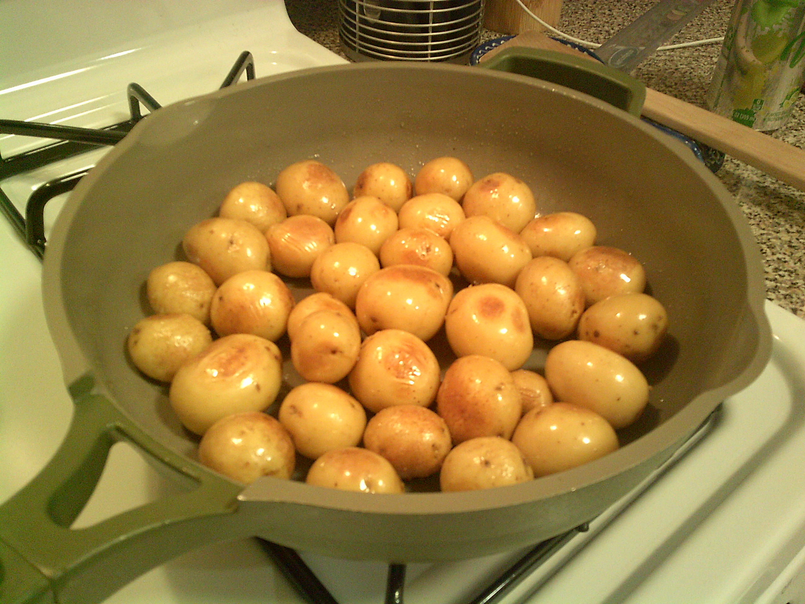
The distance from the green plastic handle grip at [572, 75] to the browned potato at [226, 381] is 221 mm.
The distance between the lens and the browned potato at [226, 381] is 307 mm.
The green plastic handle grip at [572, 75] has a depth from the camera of 393 mm.
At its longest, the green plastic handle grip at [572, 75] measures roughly 76 mm.
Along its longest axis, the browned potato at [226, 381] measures 46 mm.
